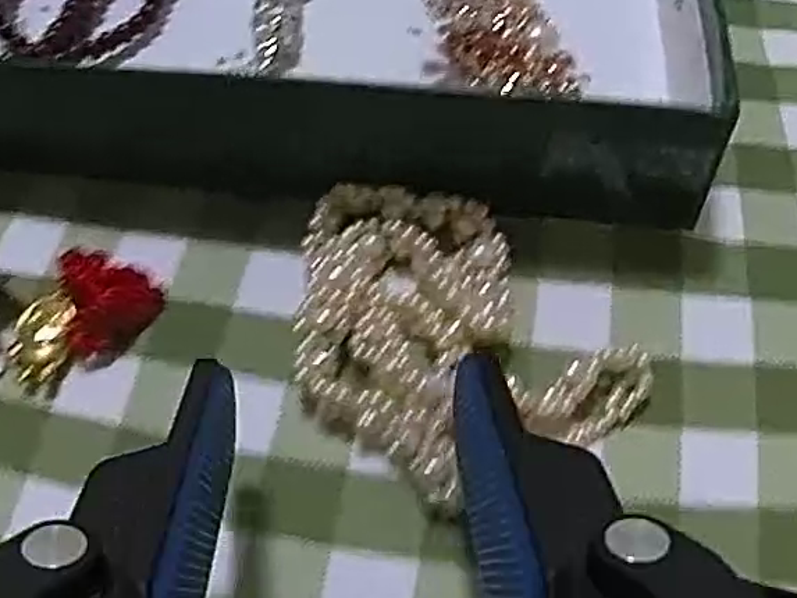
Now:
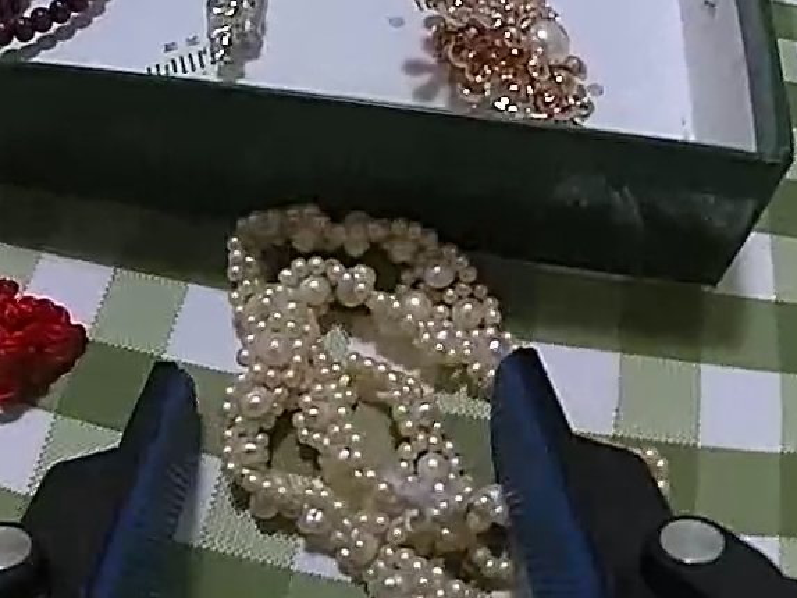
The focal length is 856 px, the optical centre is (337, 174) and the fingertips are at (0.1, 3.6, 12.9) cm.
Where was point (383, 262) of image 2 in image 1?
[420, 226]
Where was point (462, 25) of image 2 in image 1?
[469, 29]
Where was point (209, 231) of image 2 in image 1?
[269, 207]
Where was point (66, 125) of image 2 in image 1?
[134, 126]
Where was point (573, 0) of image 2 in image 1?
[564, 4]
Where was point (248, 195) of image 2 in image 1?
[298, 175]
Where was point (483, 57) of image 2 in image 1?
[487, 55]
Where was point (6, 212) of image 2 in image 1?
[87, 200]
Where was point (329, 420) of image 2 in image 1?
[379, 338]
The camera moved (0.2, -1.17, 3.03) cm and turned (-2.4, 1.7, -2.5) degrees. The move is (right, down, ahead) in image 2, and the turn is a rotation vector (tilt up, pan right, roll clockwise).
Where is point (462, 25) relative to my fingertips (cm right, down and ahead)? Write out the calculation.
In image 1: (469, 29)
Lens distortion: too large to triangulate
Estimated depth ≈ 16.7 cm
Right of the camera = (x − centre x) × depth ÷ focal length = (462 − 337) × 16.7 ÷ 856 = 2.4 cm
Down from the camera = (y − centre y) × depth ÷ focal length = (25 − 174) × 16.7 ÷ 856 = -2.9 cm
From the fingertips = (right, down, depth) − fingertips = (2.4, -2.9, 16.7) − (0.1, 3.6, 12.9) = (2.3, -6.5, 3.8) cm
Would the fingertips close on that exact spot? no
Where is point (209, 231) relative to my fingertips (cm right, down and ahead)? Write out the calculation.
In image 1: (269, 207)
Lens distortion: small
Corrected for the turn = (269, 207) rotated by (2.4, -1.7, 2.5) degrees = (243, 168)
Parallax in y = 168 − 231 = -63 px
Pixels from centre = 168 − 174 = -6 px
Depth = (focal length × move down − pixels from centre × move ahead) ÷ parallax = (856 × (-1.17) − (-6) × 3.03) ÷ (-63) = (-1001.52 − (-18.18)) ÷ (-63) = -983.34 ÷ (-63) = 15.6 cm
Right of the camera = (x − centre x) × depth ÷ focal length = (209 − 337) × 15.6 ÷ 856 = -2.3 cm
Down from the camera = (y − centre y) × depth ÷ focal length = (231 − 174) × 15.6 ÷ 856 = 1.0 cm
From the fingertips = (right, down, depth) − fingertips = (-2.3, 1.0, 15.6) − (0.1, 3.6, 12.9) = (-2.4, -2.6, 2.7) cm
Would the fingertips close on that exact spot? no
